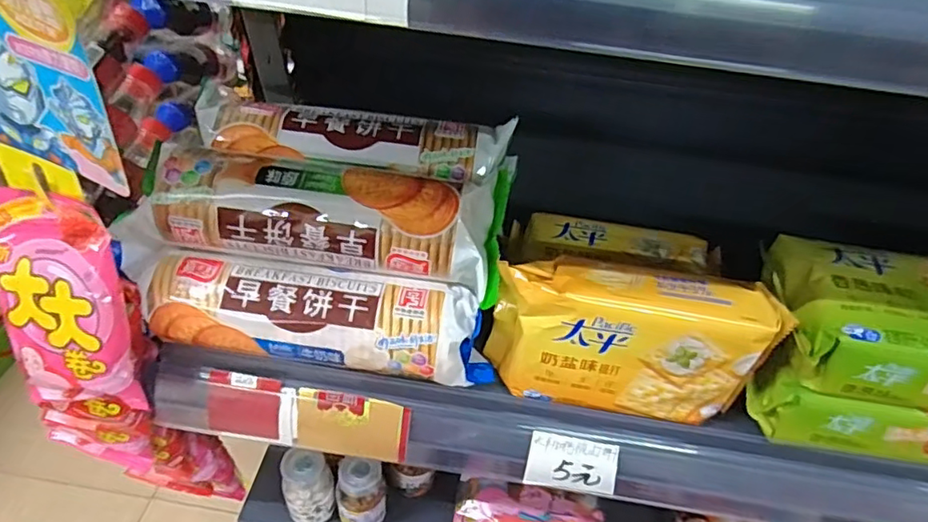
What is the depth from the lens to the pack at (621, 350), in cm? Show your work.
Edges: (500, 283), (795, 327)
Actual span across the view ≈ 16.9 cm
Span in the image = sqrt((795 - 500)^2 + (327 - 283)^2) = 298 px
Focal length ≈ 570 px
Distance from the camera = focal length * actual span / span in the image = 570 * 16.9 / 298 = 32.3 cm
